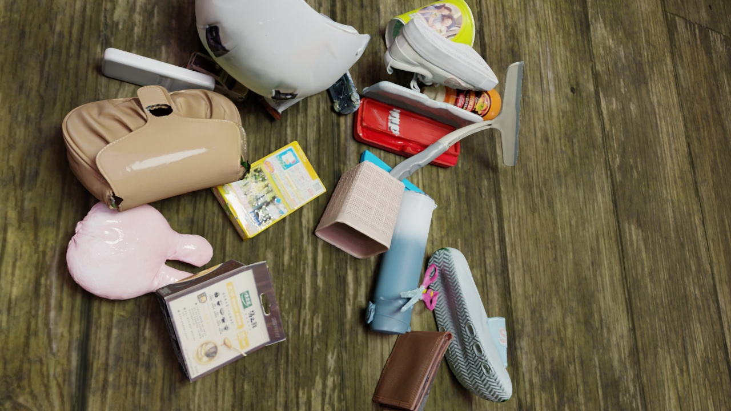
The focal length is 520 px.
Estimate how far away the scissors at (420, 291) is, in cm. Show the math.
Edges: (432, 263), (432, 310)
Real span across the view ≈ 6.8 cm
Span in the image = 310 - 263 = 47 px
Distance = focal length · real span / span in the image = 520 · 6.8 / 47 = 75.2 cm
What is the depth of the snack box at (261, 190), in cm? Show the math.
Edges: (227, 216), (310, 164)
Real span across the view ≈ 13.8 cm
Span in the image = √((310 - 227)² + (216 - 164)²) = 98 px
Distance = focal length · real span / span in the image = 520 · 13.8 / 98 = 73.2 cm
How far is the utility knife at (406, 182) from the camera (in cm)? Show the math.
Edges: (361, 154), (427, 195)
Real span across the view ≈ 12.6 cm
Span in the image = √((427 - 361)² + (195 - 154)²) = 78 px
Distance = focal length · real span / span in the image = 520 · 12.6 / 78 = 84.0 cm
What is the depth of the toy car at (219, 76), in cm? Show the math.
Edges: (190, 56), (243, 100)
Real span across the view ≈ 9.7 cm
Span in the image = √((243 - 190)² + (100 - 56)²) = 69 px
Distance = focal length · real span / span in the image = 520 · 9.7 / 69 = 73.1 cm
